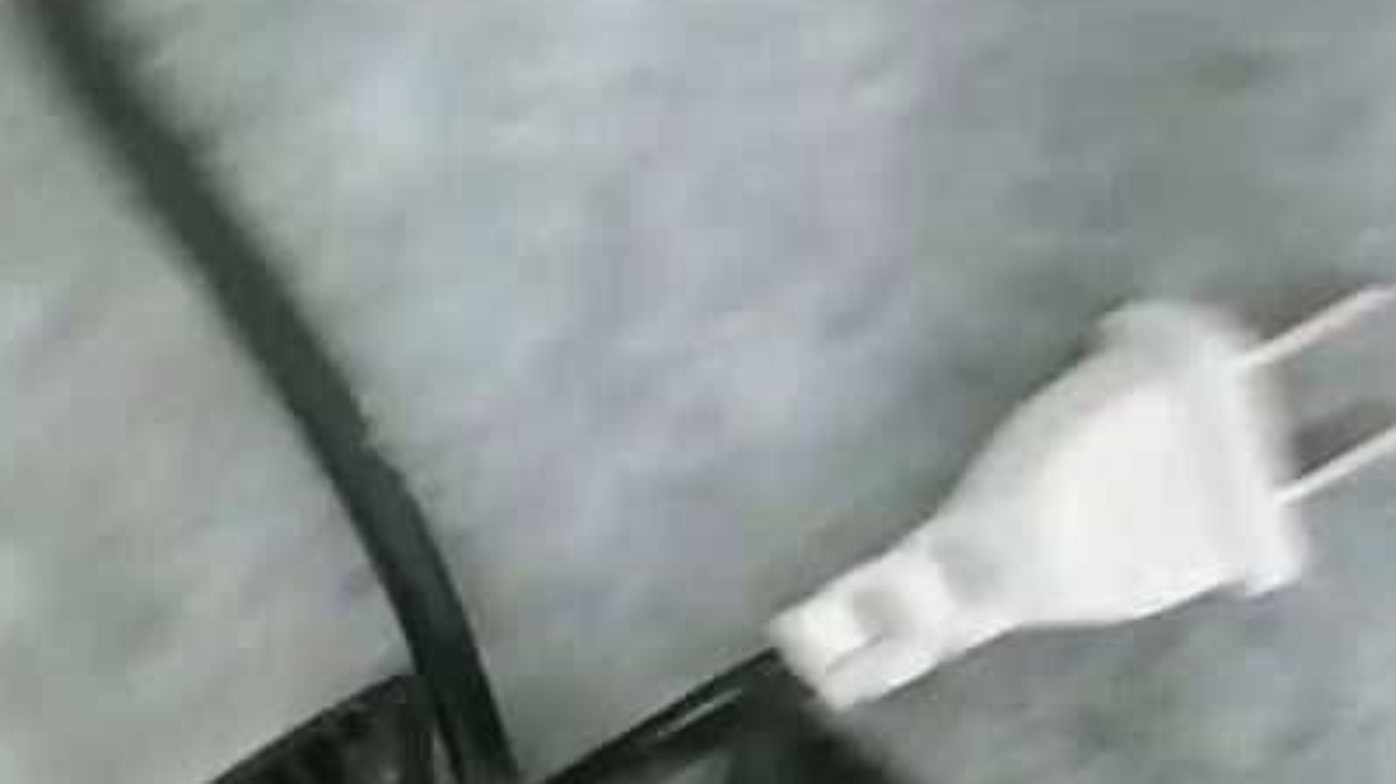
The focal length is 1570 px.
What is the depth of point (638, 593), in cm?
13.1
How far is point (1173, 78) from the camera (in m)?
0.124
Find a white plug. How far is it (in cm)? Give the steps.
Position in the image: (1142, 488)
Opposite edges: (1061, 380), (1127, 619)
Apparent size = √((1127 − 1061)² + (619 − 380)²) = 248 px
Physical size ≈ 2.1 cm
Depth = focal length × physical size / apparent size = 1570 × 2.1 / 248 = 13.3 cm
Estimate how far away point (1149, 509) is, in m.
0.129
